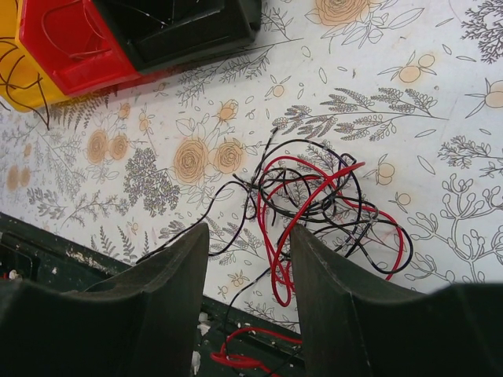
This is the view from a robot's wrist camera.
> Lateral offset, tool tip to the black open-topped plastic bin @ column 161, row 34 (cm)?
7.1cm left.
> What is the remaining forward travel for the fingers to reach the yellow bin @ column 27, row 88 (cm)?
~24.1cm.
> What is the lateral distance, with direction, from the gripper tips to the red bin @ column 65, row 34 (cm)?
20.0cm left.
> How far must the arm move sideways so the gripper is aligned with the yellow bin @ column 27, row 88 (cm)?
26.4cm left.
